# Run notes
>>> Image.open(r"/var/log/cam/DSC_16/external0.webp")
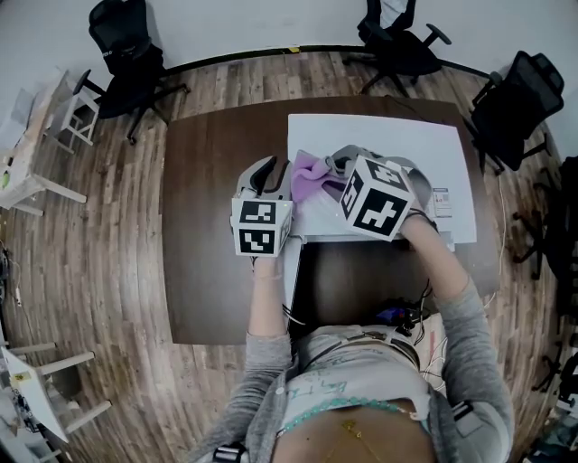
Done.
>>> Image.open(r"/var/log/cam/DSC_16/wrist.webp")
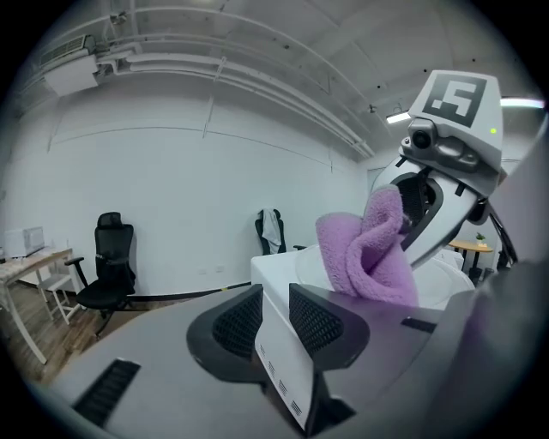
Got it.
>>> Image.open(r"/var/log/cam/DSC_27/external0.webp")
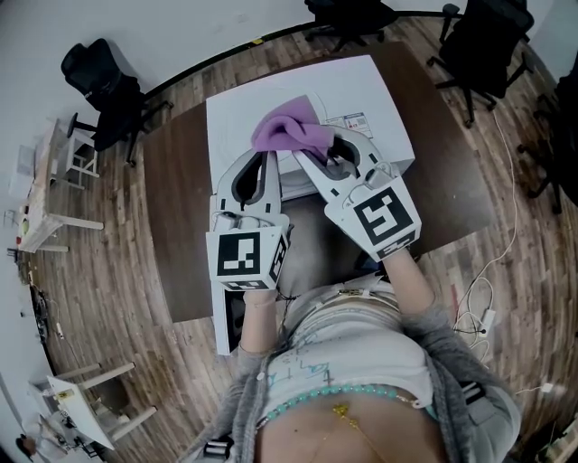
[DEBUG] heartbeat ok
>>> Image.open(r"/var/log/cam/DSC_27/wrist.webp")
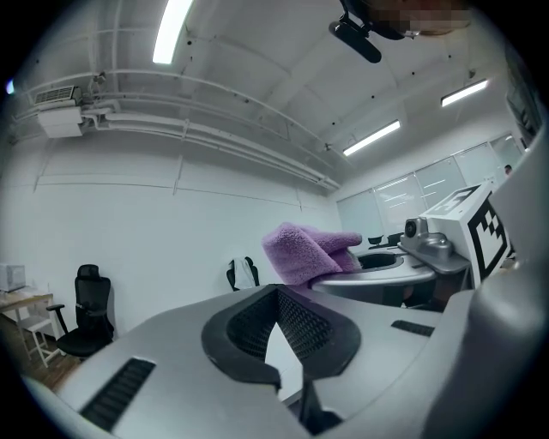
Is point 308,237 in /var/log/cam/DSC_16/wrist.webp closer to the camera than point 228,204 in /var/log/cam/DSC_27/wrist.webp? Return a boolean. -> False
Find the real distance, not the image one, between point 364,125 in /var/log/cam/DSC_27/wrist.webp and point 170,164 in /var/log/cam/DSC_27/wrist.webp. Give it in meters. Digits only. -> 3.99
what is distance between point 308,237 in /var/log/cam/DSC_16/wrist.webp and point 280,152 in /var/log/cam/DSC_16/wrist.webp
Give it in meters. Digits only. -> 1.55
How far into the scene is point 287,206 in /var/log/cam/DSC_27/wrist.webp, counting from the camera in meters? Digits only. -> 2.69
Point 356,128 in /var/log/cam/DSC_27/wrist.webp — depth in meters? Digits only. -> 2.38
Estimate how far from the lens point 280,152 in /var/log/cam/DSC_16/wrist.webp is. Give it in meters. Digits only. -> 1.92
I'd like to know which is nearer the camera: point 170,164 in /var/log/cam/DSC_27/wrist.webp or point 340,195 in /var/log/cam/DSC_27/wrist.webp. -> point 170,164 in /var/log/cam/DSC_27/wrist.webp
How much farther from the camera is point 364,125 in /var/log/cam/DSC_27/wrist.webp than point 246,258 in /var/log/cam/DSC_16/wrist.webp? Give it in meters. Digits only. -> 0.50
